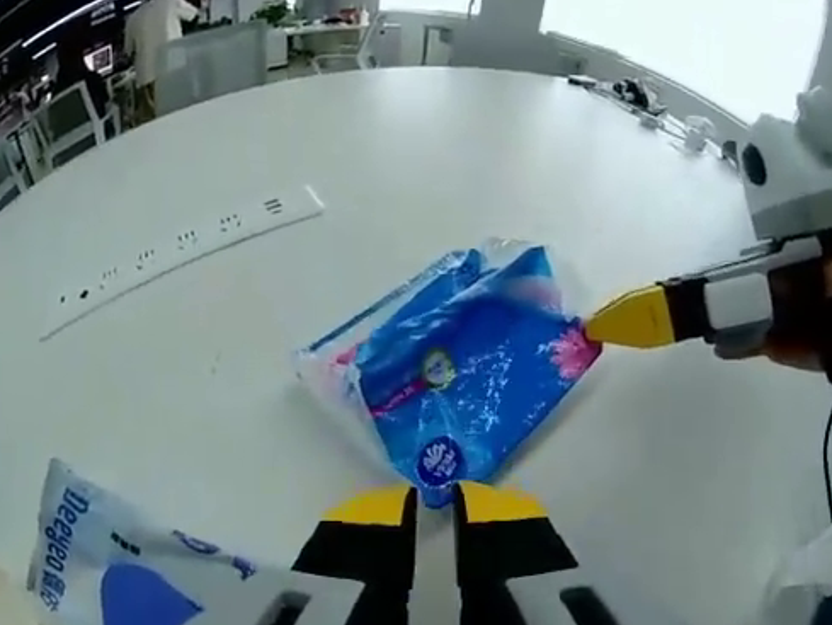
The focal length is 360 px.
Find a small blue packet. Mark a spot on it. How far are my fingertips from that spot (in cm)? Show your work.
Where the fingertips would meet: pixel (428, 464), depth ≈ 12.4 cm
Small blue packet: pixel (475, 351), depth ≈ 16.2 cm
Ahead = object depth - fingertip depth = 16.2 - 12.4 = 3.8 cm
Right of the fingertips ≈ 2.1 cm
Down from the fingertips ≈ -3.9 cm
Straight-line distance = sqrt(ahead^2 + right^2 + down^2) = sqrt(3.8^2 + 2.1^2 + (-3.9)^2) = 5.8 cm
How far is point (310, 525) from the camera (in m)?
0.137
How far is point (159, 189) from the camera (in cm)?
30.0
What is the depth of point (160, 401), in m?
0.160
